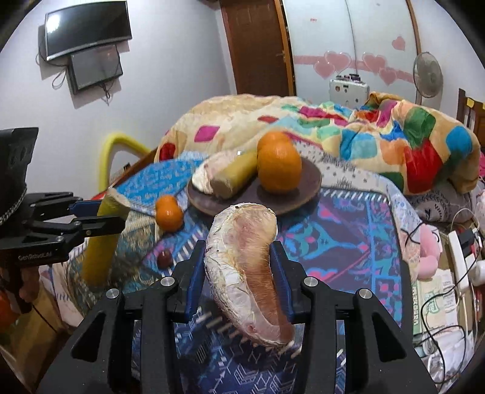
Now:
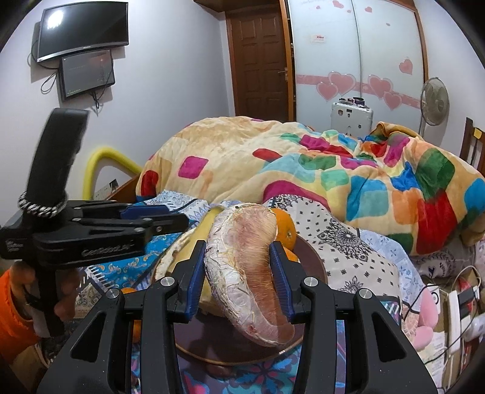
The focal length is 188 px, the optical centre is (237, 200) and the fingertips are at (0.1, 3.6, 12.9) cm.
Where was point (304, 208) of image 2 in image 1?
[302, 148]
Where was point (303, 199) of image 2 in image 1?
[301, 142]
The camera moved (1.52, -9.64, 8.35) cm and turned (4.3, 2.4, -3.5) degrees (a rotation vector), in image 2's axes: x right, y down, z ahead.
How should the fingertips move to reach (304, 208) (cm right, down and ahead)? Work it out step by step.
Match in image 1: (302, 148)
Lens distortion: too large to triangulate
Depth by eye ≈ 34.5 cm
Right of the camera ≈ 12.9 cm
Down from the camera ≈ 1.4 cm
Offset = (right, down, depth) − fingertips = (12.9, 1.4, 34.5) − (0.1, 3.6, 12.9) = (12.8, -2.2, 21.6) cm
Would closing now pinch that exact spot? no
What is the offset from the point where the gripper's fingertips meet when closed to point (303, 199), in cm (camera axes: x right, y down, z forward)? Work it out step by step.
Match in image 1: (301, 142)
Lens distortion: too large to triangulate
Depth by eye ≈ 35.6 cm
Right of the camera ≈ 13.2 cm
Down from the camera ≈ -0.3 cm
Offset = (right, down, depth) − fingertips = (13.2, -0.3, 35.6) − (0.1, 3.6, 12.9) = (13.1, -3.9, 22.7) cm
Would closing now pinch that exact spot? no
